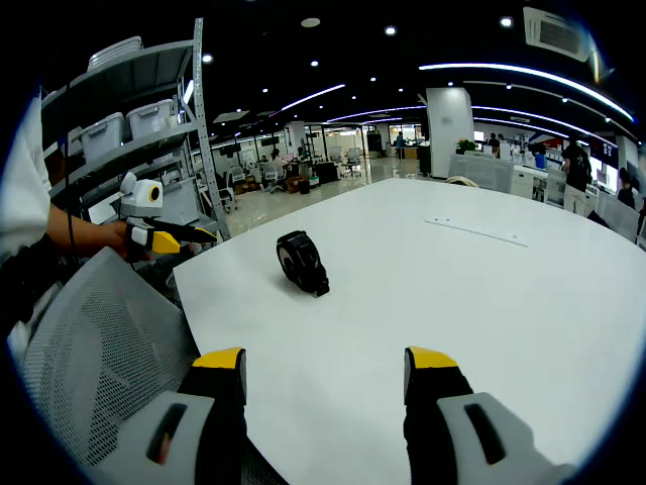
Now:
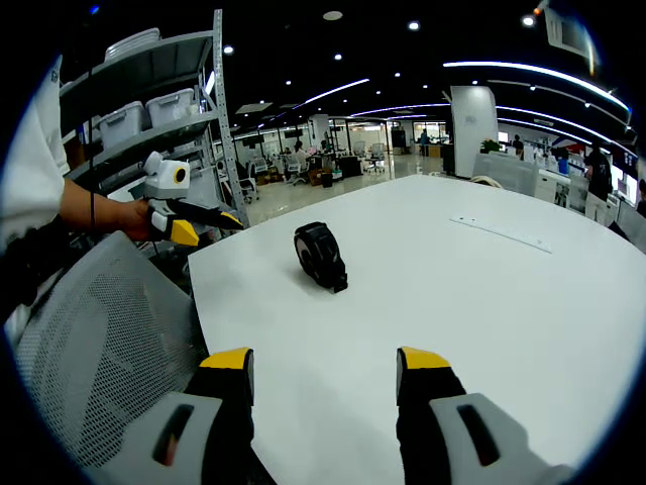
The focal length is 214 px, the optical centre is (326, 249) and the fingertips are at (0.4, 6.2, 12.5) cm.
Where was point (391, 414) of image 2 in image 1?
[397, 414]
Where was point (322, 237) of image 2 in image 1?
[303, 246]
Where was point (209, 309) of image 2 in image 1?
[198, 319]
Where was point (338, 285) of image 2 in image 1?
[320, 290]
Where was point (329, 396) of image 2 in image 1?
[321, 396]
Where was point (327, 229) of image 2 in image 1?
[307, 237]
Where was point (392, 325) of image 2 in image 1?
[375, 325]
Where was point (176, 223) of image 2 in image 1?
[156, 234]
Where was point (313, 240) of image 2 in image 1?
[295, 249]
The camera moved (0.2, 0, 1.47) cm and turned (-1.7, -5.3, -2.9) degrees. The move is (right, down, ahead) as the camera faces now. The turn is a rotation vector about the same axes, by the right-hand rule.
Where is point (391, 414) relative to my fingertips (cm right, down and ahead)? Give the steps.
Match in image 1: (397, 414)
Lens distortion: too large to triangulate
Estimated depth: about 13.9 cm
Right of the camera: about 5.7 cm
Down from the camera: about 14.4 cm
From the fingertips = (right, down, depth) - fingertips = (5.7, 14.4, 13.9) - (0.4, 6.2, 12.5) = (5.3, 8.2, 1.4) cm
Between the fingers? no
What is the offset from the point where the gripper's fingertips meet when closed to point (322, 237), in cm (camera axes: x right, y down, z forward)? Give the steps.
Match in image 1: (303, 246)
Lens distortion: small
Without the rotation = (303, 246) rotated by (1.7, 5.3, 2.9) degrees = (323, 239)
Disparity in y = 239 - 237 = 2 px, too small to triangulate
Estimated depth: about 30.3 cm
Right of the camera = (x - centre x) * depth / focal length = (322 - 326) * 30.3 / 214 = -0.6 cm
Down from the camera = (y - centre y) * depth / focal length = (237 - 249) * 30.3 / 214 = -1.7 cm
From the fingertips = (right, down, depth) - fingertips = (-0.6, -1.7, 30.3) - (0.4, 6.2, 12.5) = (-1.0, -7.9, 17.8) cm
Between the fingers? no
